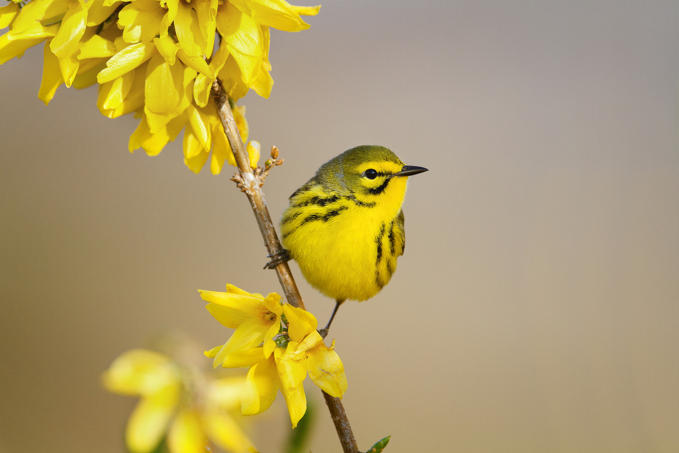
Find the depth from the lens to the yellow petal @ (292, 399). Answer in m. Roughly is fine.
0.20m
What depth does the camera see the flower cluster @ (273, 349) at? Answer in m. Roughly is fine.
0.20m
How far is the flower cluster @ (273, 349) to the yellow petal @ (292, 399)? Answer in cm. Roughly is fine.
2cm
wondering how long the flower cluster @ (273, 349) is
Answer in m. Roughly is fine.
0.06m
